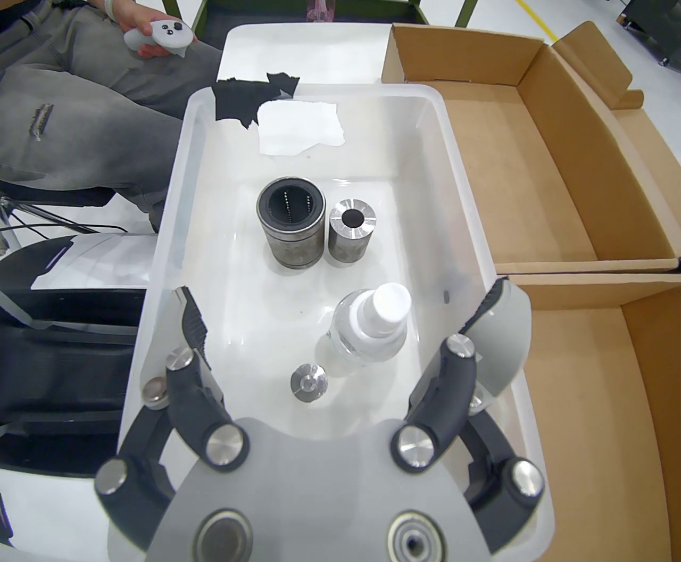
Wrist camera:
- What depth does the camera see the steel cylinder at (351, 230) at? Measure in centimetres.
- Depth: 20.4 cm.
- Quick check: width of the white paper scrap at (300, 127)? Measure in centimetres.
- I'd estimate 4.6 cm.
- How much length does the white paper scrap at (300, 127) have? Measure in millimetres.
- Roughly 73 mm.
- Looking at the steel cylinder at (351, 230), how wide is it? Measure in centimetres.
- I'd put it at 3.5 cm.
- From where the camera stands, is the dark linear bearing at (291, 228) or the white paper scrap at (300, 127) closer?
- That's the dark linear bearing.
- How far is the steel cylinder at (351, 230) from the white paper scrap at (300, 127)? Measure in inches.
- Close to 4.2 in.
